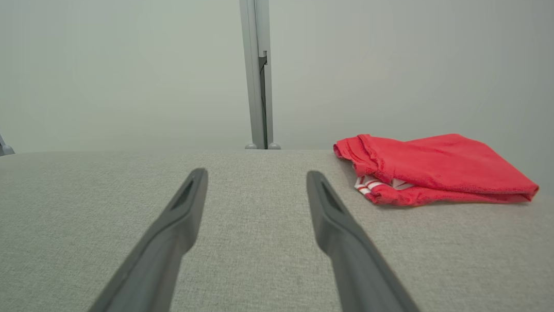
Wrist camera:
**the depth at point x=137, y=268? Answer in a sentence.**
Point x=137, y=268 is at a depth of 6.0 cm.

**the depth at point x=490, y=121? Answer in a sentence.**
The picture puts point x=490, y=121 at a depth of 66.4 cm.

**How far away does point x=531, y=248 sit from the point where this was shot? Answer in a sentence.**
Point x=531, y=248 lies at roughly 24.1 cm from the camera.

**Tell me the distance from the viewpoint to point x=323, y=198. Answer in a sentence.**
Point x=323, y=198 sits 8.9 cm from the camera.

